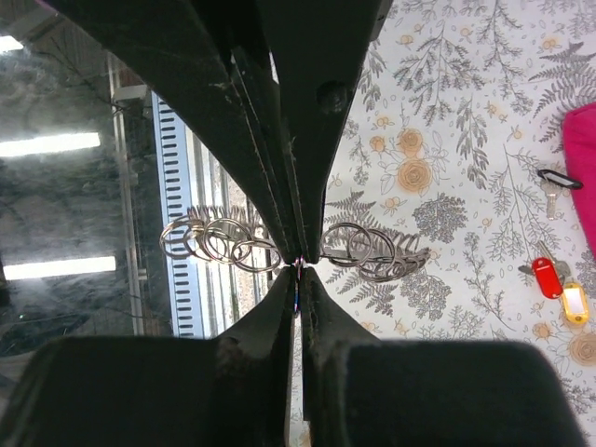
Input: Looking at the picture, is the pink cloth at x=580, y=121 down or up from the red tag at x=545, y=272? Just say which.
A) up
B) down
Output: A) up
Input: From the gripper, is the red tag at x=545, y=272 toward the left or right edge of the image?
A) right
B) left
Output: A) right
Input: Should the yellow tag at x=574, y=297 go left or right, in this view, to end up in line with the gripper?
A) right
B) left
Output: B) left
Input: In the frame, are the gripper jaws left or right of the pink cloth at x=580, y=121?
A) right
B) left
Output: B) left
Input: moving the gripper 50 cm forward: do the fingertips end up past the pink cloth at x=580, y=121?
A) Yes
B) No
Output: A) Yes
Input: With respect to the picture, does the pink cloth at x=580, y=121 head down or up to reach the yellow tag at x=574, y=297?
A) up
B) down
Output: B) down
